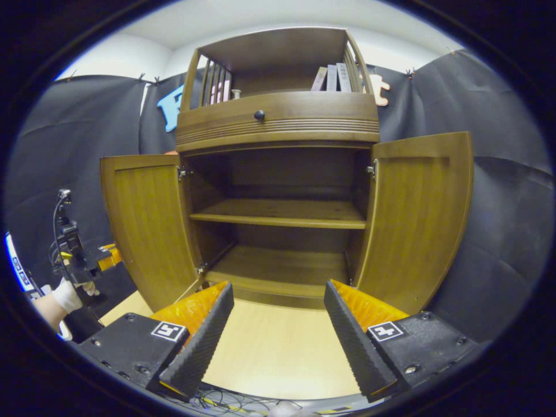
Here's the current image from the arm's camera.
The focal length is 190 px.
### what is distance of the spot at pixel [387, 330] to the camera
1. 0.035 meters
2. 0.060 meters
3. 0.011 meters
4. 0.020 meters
2.

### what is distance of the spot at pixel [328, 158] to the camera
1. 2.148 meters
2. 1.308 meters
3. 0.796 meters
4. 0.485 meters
3.

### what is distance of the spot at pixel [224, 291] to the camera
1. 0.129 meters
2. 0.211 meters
1.

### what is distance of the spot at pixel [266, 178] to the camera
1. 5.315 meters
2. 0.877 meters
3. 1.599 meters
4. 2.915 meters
2.

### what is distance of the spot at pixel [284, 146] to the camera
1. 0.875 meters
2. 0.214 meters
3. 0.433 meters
3.

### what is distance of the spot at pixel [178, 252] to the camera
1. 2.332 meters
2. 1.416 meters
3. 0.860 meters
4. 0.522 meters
4.

